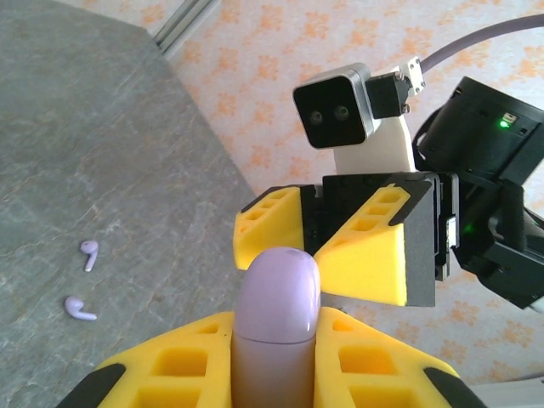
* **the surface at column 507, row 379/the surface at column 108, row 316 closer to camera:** the surface at column 108, row 316
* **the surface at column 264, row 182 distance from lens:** 30 inches
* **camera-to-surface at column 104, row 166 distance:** 17 inches
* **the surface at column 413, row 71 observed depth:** 8 inches
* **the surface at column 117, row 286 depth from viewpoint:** 14 inches
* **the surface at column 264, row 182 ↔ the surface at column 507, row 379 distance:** 25 inches
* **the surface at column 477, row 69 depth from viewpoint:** 22 inches
